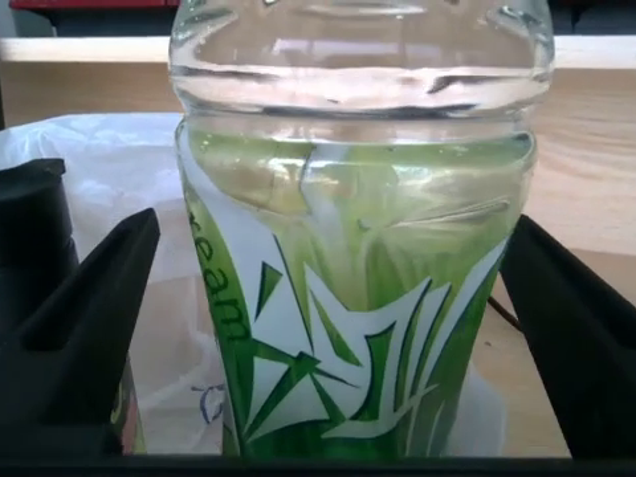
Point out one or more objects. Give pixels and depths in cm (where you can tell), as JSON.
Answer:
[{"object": "green label", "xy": [355, 265]}, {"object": "white plastic shopping bag", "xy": [137, 151], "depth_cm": 25.8}]

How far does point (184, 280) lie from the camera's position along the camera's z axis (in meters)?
0.278

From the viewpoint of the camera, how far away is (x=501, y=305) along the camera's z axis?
1.108 feet

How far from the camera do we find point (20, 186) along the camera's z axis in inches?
3.99

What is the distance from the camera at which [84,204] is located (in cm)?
25.3

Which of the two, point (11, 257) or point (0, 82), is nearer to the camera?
point (11, 257)

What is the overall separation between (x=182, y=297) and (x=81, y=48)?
0.248 m

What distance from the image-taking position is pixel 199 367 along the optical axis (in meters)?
0.243

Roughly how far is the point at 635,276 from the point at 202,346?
383 millimetres

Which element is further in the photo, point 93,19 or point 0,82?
point 93,19

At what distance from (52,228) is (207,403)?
0.145 metres

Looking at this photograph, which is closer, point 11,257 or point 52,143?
point 11,257

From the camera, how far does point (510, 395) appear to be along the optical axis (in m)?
0.256

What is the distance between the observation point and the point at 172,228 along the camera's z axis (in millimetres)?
271

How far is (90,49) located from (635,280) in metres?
0.511

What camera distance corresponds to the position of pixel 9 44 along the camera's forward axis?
1.202ft

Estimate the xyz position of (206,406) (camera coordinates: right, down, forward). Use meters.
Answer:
(-0.057, 0.086, 0.219)

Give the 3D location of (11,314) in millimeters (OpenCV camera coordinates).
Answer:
(-76, 19, 103)
